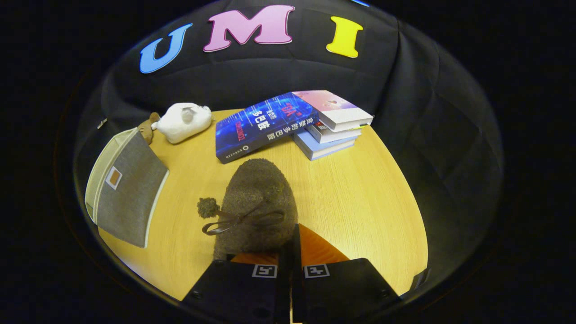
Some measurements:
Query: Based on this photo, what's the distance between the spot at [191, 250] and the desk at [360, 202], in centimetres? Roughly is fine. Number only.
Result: 36
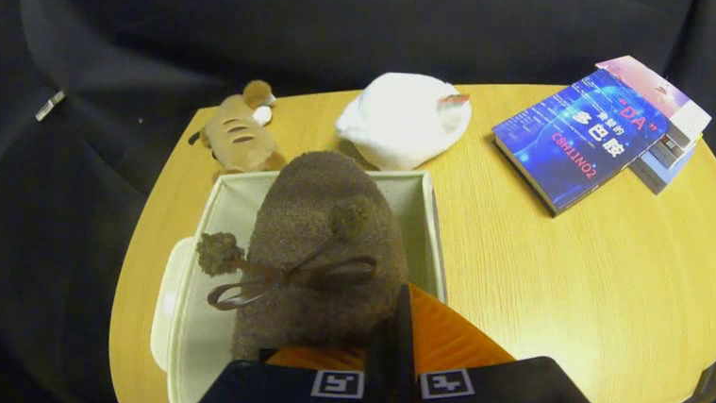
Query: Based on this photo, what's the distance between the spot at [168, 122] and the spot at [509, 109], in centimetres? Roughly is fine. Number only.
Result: 81
